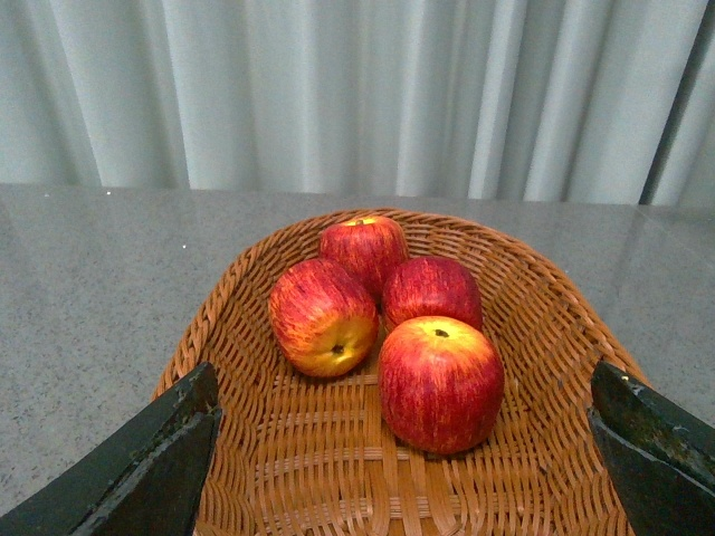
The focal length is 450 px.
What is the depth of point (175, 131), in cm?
63.5
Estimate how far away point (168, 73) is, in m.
0.588
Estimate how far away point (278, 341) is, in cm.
27.5
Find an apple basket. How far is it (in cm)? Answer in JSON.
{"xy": [308, 462], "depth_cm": 24.1}
